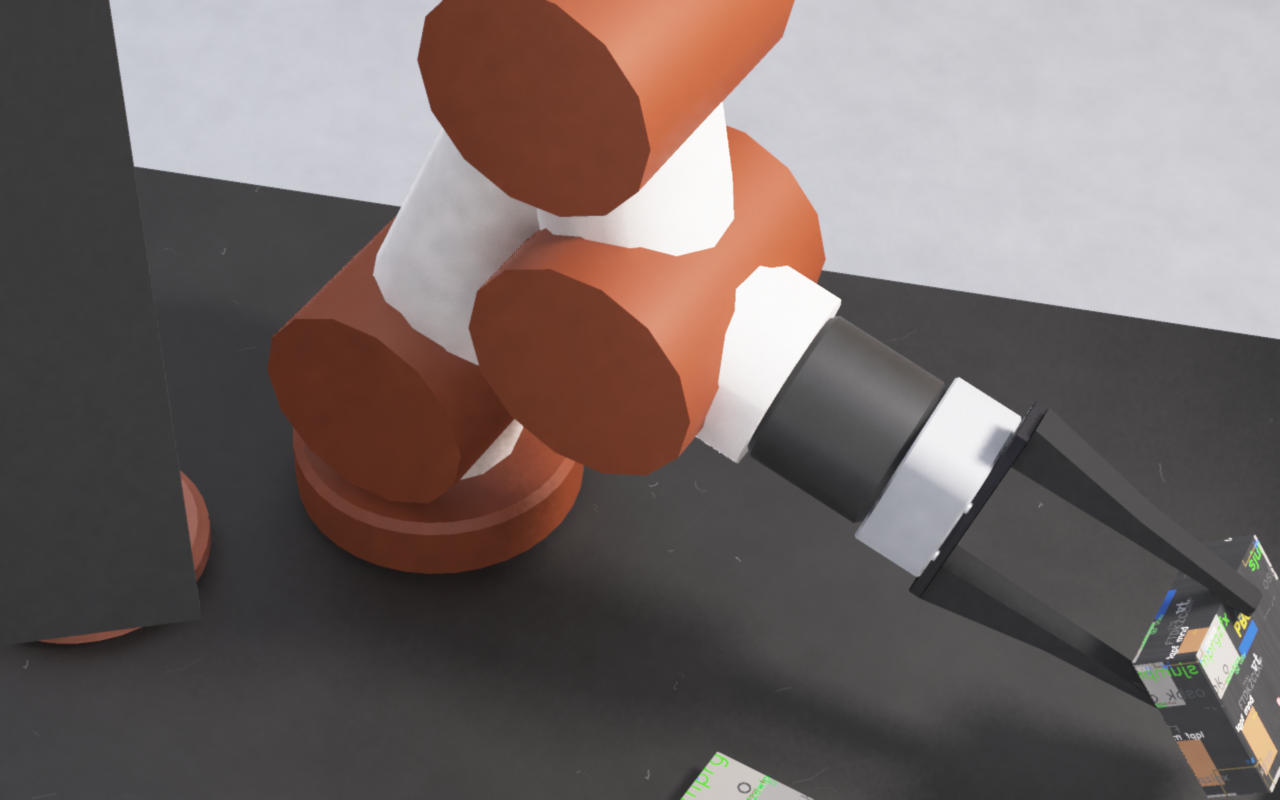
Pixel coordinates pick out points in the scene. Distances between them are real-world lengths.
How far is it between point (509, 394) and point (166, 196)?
405mm

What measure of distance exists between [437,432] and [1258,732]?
380 millimetres

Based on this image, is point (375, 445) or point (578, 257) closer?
point (578, 257)

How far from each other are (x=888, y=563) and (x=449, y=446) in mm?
226

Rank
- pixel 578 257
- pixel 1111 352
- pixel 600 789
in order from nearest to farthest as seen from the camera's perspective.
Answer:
pixel 578 257 → pixel 600 789 → pixel 1111 352

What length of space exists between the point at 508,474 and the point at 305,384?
0.108 m

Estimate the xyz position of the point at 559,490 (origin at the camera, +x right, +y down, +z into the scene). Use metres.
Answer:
(-0.038, 0.043, 1.313)

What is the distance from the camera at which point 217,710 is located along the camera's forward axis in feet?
4.105

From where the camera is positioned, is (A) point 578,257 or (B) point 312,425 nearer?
(A) point 578,257

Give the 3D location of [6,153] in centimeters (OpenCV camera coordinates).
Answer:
(-21.1, -8.2, 92.1)

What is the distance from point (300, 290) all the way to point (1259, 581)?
0.547 metres

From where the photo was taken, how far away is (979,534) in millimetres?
1334

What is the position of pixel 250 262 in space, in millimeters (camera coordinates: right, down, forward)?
(-206, -73, 1465)

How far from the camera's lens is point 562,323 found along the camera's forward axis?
112.0cm

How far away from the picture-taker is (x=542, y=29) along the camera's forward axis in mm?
1042

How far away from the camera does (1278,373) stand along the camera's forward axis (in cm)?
141.6

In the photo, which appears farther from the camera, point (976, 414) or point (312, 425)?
point (312, 425)

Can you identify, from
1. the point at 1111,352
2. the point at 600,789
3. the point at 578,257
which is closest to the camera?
the point at 578,257

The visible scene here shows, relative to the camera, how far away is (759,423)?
1141 millimetres

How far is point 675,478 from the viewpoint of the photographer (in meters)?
1.358

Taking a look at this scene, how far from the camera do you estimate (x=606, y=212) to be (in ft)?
3.565

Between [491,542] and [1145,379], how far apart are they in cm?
35.5

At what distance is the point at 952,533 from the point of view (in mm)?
1157
